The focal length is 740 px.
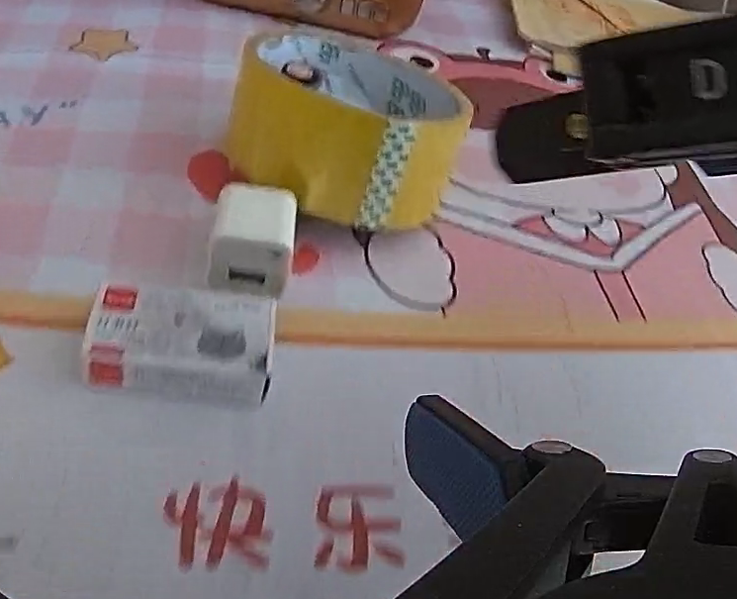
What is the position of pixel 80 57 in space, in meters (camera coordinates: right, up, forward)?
(-0.142, 0.121, 0.335)

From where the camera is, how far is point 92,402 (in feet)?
0.674

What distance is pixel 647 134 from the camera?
0.107 metres

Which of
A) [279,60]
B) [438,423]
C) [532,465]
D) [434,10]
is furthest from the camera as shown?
[434,10]

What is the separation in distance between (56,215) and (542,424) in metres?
0.188

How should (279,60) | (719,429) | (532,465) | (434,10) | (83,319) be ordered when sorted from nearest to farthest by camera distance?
1. (532,465)
2. (83,319)
3. (719,429)
4. (279,60)
5. (434,10)

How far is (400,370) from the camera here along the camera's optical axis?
0.241 meters

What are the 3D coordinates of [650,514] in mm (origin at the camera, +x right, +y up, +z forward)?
(40, -30, 94)

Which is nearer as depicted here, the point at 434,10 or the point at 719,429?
the point at 719,429

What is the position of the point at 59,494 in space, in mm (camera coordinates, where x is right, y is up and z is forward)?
(-81, -55, 183)

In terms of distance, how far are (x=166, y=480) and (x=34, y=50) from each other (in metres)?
0.253

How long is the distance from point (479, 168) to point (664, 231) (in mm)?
95

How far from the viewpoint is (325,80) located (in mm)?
281

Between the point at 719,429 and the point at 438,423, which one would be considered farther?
the point at 719,429

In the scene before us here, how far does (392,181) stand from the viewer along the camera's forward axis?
255 millimetres

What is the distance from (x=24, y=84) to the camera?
1.016 ft

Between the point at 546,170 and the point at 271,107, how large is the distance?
0.398 feet

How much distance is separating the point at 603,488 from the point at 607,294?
0.206 metres

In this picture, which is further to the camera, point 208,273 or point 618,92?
point 208,273

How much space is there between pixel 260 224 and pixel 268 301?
0.027 metres

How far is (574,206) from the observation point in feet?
1.075

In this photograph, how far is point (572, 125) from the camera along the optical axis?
16.0 cm

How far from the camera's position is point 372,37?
0.403m
